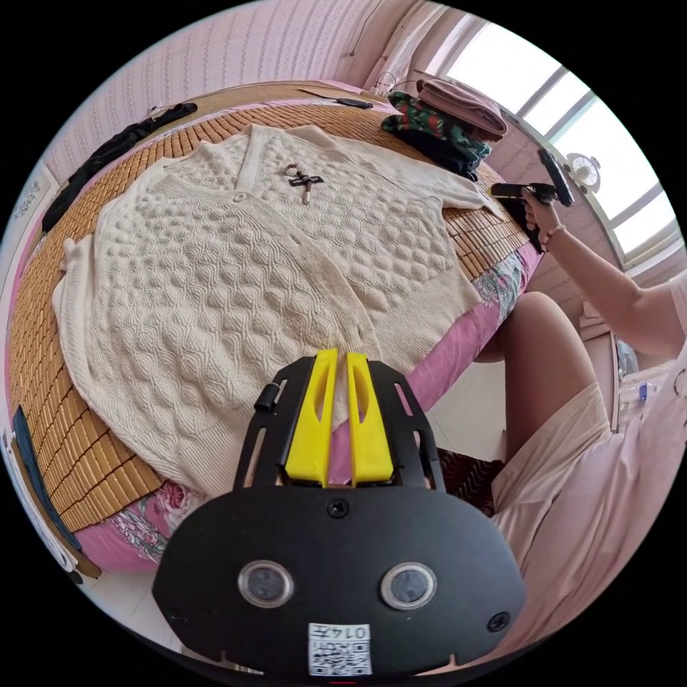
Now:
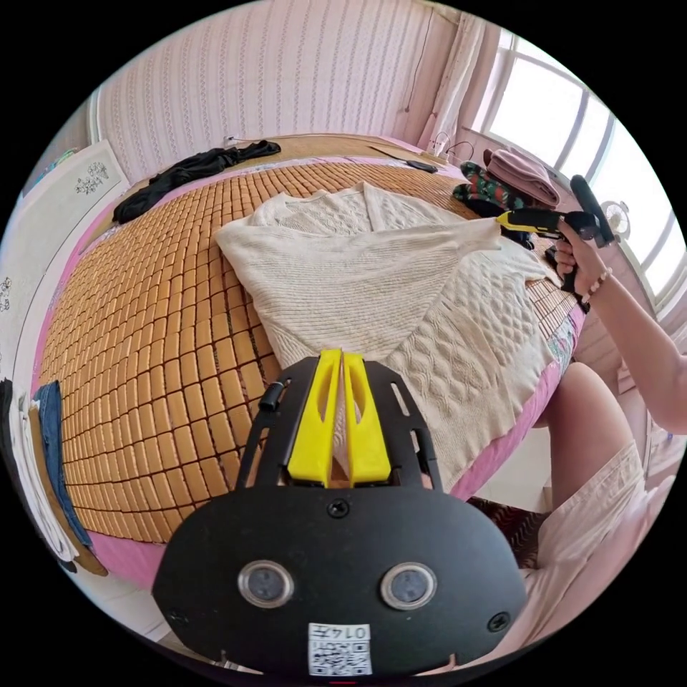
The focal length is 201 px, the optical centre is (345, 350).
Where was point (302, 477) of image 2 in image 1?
on the gripper
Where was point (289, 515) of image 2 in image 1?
on the gripper
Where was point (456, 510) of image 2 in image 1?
on the gripper
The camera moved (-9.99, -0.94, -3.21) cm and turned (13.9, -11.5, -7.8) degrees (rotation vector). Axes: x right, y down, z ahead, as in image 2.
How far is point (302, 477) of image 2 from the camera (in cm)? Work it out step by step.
Same point in image 1: it moves with the camera, so can't triangulate
Estimated depth ≈ 5.9 cm
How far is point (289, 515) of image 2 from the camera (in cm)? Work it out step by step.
Same point in image 1: it moves with the camera, so can't triangulate
Estimated depth ≈ 4.3 cm
